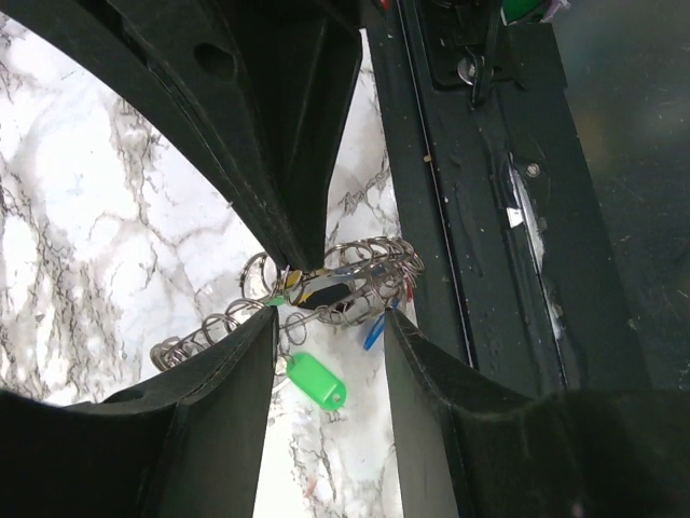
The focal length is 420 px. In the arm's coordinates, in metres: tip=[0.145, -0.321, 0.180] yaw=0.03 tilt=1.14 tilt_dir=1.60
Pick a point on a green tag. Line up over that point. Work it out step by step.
Green tag: at (315, 380)
Going straight down, the gripper lands at: (339, 348)
Offset right in the picture ≈ -0.017 m
Offset up in the picture ≈ -0.023 m
Picture right, in the arm's axes = (cos(yaw), sin(yaw)) = (cos(0.03), sin(0.03)) = (1.000, 0.030)
Picture up, in the arm's axes = (-sin(yaw), cos(yaw)) = (-0.030, 1.000)
Move = offset right × picture right + offset up × picture up = -0.017 × (1.000, 0.030) + (-0.023) × (-0.030, 1.000) = (-0.016, -0.024) m
New position = tip + move = (0.145, -0.321) + (-0.016, -0.024) = (0.129, -0.345) m
Length of the move = √((-0.016)² + (-0.024)²) = 0.029 m
Lined up already (within 0.02 m)? 0.029 ≥ 0.02, so no
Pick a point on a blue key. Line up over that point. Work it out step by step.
Blue key: at (374, 334)
Going straight down, the gripper lands at: (339, 348)
Offset right in the picture ≈ 0.025 m
Offset up in the picture ≈ 0.010 m
Picture right, in the arm's axes = (cos(yaw), sin(yaw)) = (cos(0.03), sin(0.03)) = (1.000, 0.030)
Picture up, in the arm's axes = (-sin(yaw), cos(yaw)) = (-0.030, 1.000)
Move = offset right × picture right + offset up × picture up = 0.025 × (1.000, 0.030) + 0.010 × (-0.030, 1.000) = (0.025, 0.011) m
New position = tip + move = (0.145, -0.321) + (0.025, 0.011) = (0.170, -0.310) m
Length of the move = √(0.025² + 0.011²) = 0.027 m
Lined up already (within 0.02 m)? 0.027 ≥ 0.02, so no
